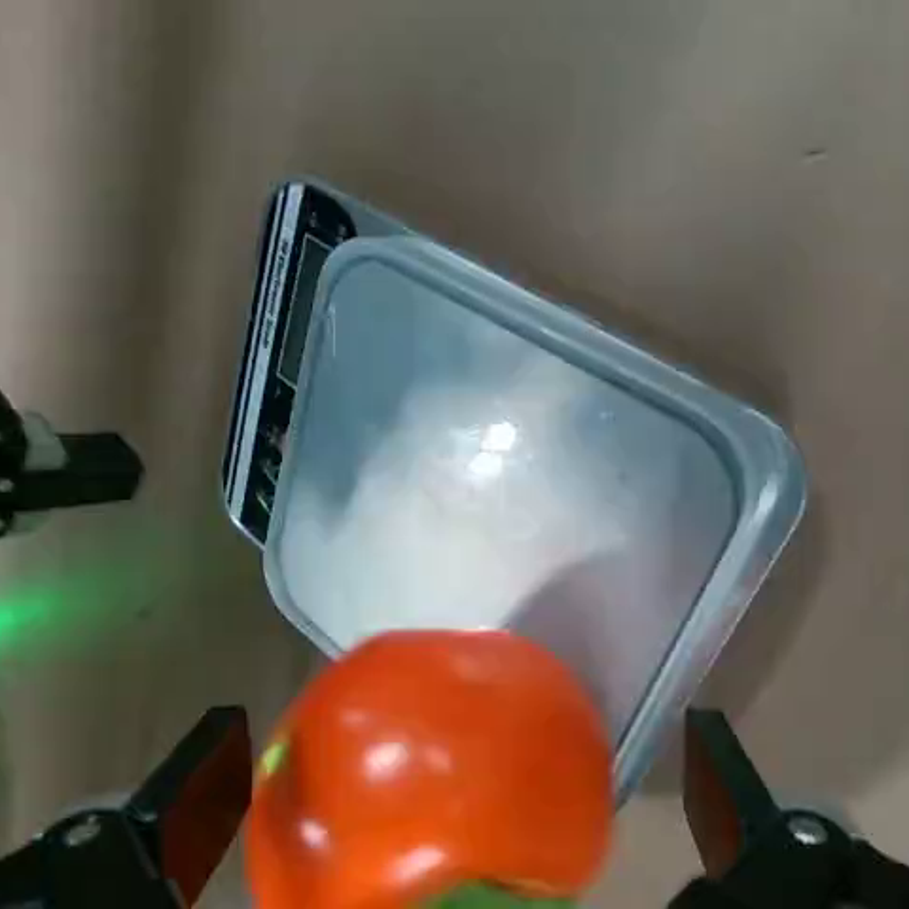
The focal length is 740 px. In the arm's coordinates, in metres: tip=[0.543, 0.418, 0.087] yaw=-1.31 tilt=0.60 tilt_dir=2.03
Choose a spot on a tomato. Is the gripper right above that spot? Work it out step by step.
Tomato: at (423, 775)
Spot straight below the gripper: (471, 714)
Offset right in the picture ≈ -0.001 m
Offset up in the picture ≈ -0.006 m
Picture right, in the arm's axes = (cos(yaw), sin(yaw)) = (cos(-1.31), sin(-1.31)) = (0.258, -0.966)
Picture up, in the arm's axes = (-sin(yaw), cos(yaw)) = (0.966, 0.258)
Move = offset right · picture right + offset up · picture up = -0.001 · (0.258, -0.966) + (-0.006) · (0.966, 0.258) = (-0.006, -0.001) m
Target = tip + move = (0.543, 0.418) + (-0.006, -0.001) = (0.537, 0.417) m
Length of the move = √((-0.006)² + (-0.001)²) = 0.006 m
Lined up (within 0.02 m)? 0.006 < 0.02, so yes
